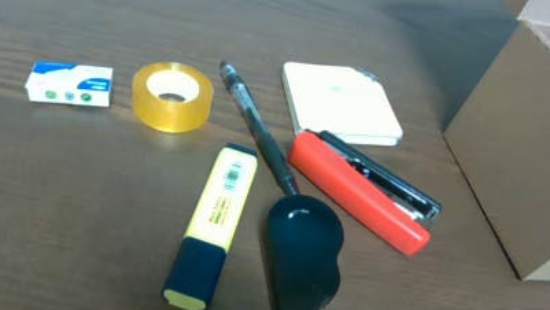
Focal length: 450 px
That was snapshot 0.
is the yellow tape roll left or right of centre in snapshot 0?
left
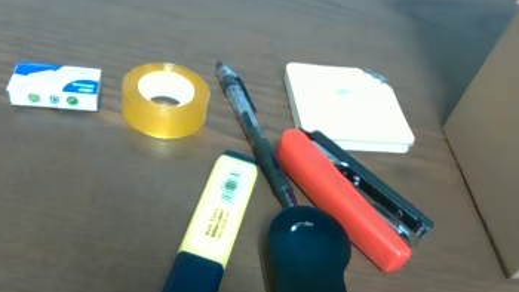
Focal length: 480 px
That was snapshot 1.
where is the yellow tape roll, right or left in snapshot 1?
left
